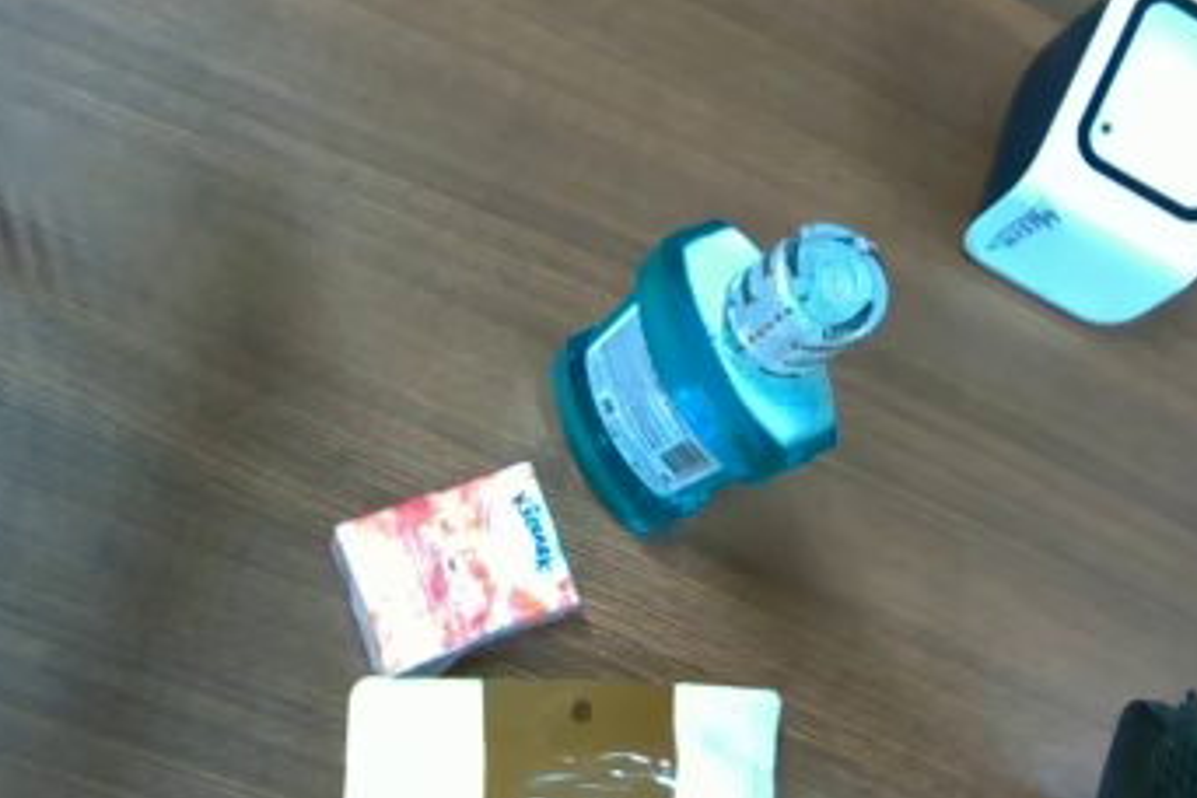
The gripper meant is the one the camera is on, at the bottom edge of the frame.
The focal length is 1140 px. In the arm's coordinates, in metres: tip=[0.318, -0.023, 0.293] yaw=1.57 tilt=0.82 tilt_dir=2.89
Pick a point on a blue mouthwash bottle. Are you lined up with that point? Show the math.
Blue mouthwash bottle: pixel (694, 379)
Spot straight below the gripper: (290, 754)
Offset right in the picture ≈ 0.096 m
Offset up in the picture ≈ 0.101 m
Picture right, in the arm's axes = (cos(yaw), sin(yaw)) = (cos(1.57), sin(1.57)) = (0.001, 1.000)
Picture up, in the arm's axes = (-sin(yaw), cos(yaw)) = (-1.000, 0.001)
Move = offset right × picture right + offset up × picture up = 0.096 × (0.001, 1.000) + 0.101 × (-1.000, 0.001) = (-0.101, 0.096) m
New position = tip + move = (0.318, -0.023) + (-0.101, 0.096) = (0.217, 0.073) m
Length of the move = √((-0.101)² + 0.096²) = 0.139 m
Lined up (within 0.02 m)? 0.139 ≥ 0.02, so no
